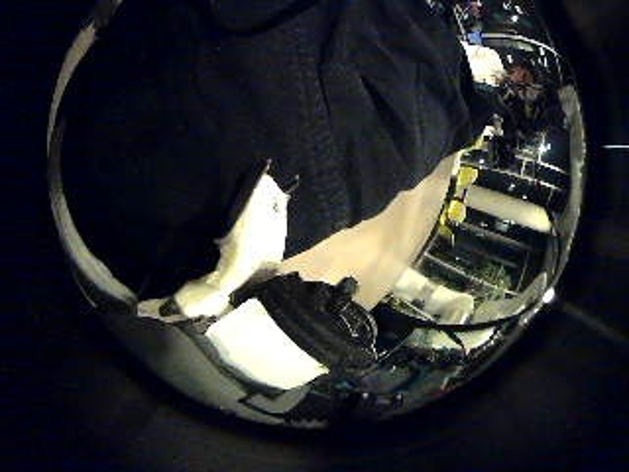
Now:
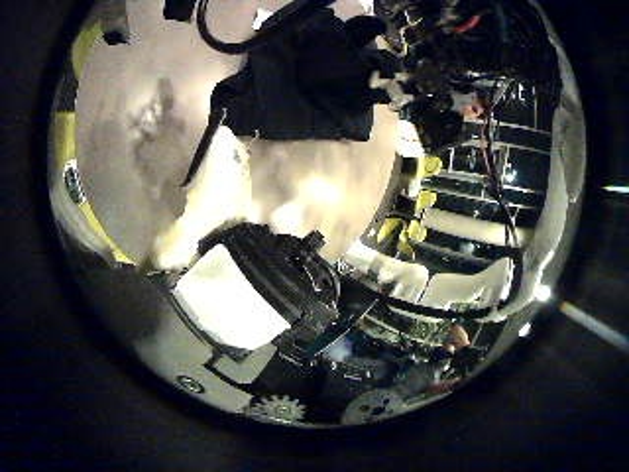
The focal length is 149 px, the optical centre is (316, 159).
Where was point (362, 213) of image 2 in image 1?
[416, 248]
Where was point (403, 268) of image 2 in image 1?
[452, 297]
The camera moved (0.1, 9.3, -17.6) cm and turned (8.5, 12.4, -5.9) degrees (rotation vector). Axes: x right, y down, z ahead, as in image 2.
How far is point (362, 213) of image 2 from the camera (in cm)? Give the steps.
Same point in image 1: (416, 248)
Lens distortion: too large to triangulate
Estimated depth ≈ 45.1 cm
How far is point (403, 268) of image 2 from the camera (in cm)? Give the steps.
Same point in image 1: (452, 297)
Lens distortion: too large to triangulate
Estimated depth ≈ 36.5 cm
